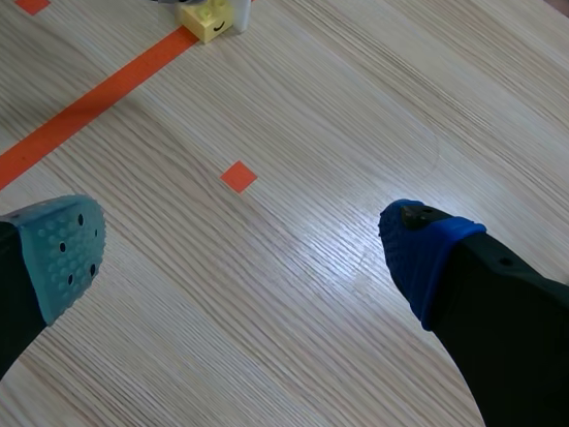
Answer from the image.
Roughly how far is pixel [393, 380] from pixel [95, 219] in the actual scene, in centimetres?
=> 23 centimetres.
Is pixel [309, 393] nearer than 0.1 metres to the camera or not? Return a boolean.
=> False
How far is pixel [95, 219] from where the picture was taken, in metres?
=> 0.12 metres.
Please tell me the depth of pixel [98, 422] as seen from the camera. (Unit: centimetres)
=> 23 centimetres.
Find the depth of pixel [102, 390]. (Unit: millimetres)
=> 234 millimetres.
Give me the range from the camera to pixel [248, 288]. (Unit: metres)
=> 0.27 metres.
